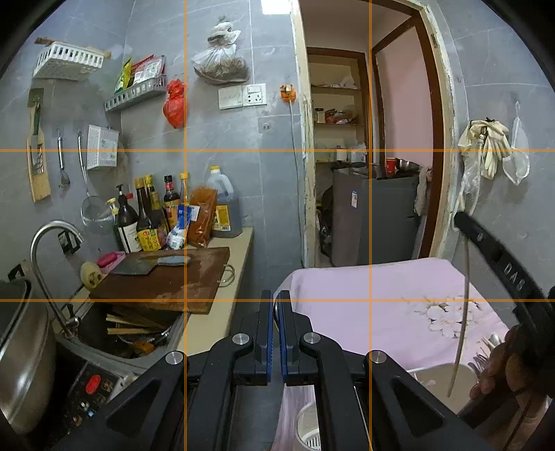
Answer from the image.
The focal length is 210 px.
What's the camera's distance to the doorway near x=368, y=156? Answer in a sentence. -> It's about 180.2 cm away.
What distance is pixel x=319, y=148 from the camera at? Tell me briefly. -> 191.2 cm.
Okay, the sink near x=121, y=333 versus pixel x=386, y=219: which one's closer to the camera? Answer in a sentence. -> The sink near x=121, y=333 is the nearer one.
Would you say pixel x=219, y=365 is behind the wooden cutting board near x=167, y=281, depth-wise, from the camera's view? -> No
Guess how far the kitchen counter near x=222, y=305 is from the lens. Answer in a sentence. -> It's 43.0 cm away.
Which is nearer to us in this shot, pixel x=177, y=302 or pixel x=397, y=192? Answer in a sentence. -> It looks like pixel x=177, y=302 is nearer.
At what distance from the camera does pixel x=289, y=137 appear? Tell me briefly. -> Maybe 69.9 cm.
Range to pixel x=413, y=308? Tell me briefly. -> Depth: 37.4 cm.
